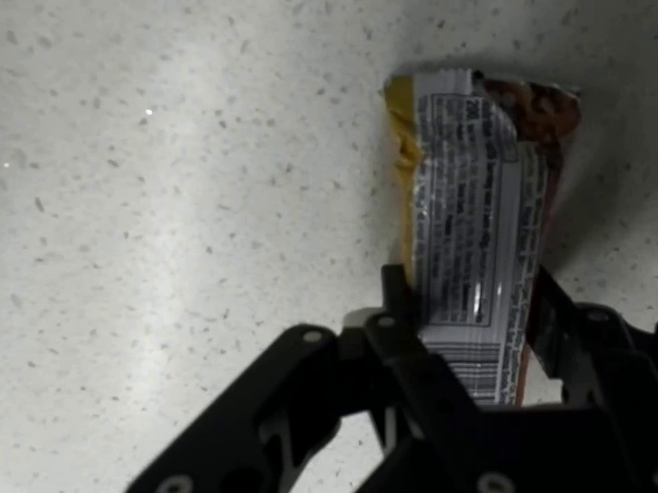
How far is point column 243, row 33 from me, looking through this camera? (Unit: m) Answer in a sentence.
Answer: Along the camera's viewing axis, point column 243, row 33 is 0.144 meters out.
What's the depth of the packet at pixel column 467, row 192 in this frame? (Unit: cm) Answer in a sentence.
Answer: Measured from the camera, the packet at pixel column 467, row 192 is 12.9 centimeters away.
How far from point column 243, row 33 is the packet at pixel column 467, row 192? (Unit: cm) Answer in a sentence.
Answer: A straight line from the packet at pixel column 467, row 192 to point column 243, row 33 would be 7.8 centimeters long.
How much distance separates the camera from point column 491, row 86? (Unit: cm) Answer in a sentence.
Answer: The distance between the lens and point column 491, row 86 is 13.7 centimeters.
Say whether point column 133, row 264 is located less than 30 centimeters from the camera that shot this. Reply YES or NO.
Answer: YES
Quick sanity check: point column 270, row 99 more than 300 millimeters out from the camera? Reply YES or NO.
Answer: NO
